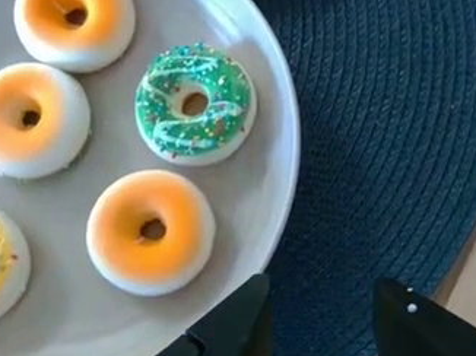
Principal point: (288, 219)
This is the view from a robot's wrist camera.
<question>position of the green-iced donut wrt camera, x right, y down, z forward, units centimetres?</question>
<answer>[-3.8, -3.1, 18.4]</answer>
